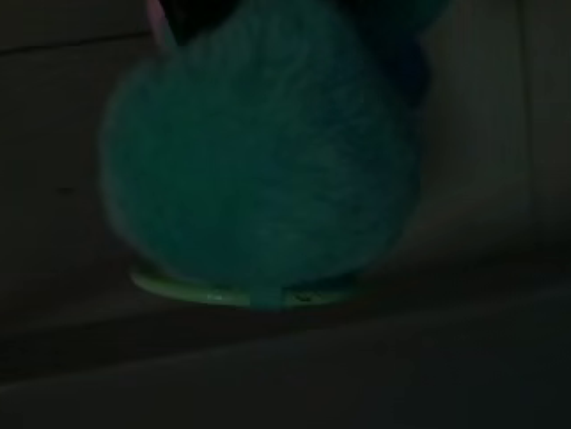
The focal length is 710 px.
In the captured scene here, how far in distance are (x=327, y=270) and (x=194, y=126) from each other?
0.03 m

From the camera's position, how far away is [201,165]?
89 millimetres

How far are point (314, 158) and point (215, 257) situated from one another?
0.02 m

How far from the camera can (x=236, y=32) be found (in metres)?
0.08

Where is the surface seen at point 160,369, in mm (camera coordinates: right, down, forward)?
(-108, 133, 611)

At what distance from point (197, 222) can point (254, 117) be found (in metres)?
0.02

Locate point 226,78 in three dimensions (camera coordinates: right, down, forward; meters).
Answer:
(-0.007, -0.016, 0.083)

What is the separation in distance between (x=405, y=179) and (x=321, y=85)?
2.0cm

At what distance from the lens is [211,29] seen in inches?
3.31

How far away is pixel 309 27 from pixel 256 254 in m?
0.03

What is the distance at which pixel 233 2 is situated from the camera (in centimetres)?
8.2

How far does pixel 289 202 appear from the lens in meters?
0.09

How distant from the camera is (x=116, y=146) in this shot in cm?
9.2

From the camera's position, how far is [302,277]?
9.6 centimetres

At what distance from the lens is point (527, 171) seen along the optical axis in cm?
77.5

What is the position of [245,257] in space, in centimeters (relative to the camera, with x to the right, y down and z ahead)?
(-0.5, 0.6, 9.5)

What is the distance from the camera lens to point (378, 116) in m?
0.09
